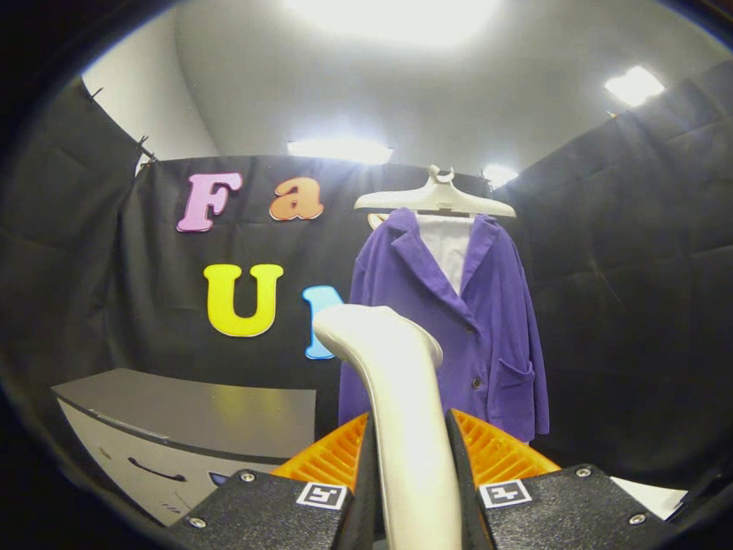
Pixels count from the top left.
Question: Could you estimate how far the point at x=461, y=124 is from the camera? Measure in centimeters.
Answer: 236.4 centimeters.

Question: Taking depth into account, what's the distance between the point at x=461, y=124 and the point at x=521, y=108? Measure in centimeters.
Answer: 63.1 centimeters.

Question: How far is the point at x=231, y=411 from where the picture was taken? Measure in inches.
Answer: 16.6 inches.

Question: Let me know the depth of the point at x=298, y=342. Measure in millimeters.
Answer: 1046 millimeters.

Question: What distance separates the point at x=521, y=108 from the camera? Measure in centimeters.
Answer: 193.9 centimeters.

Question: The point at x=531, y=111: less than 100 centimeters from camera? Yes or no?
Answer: No.

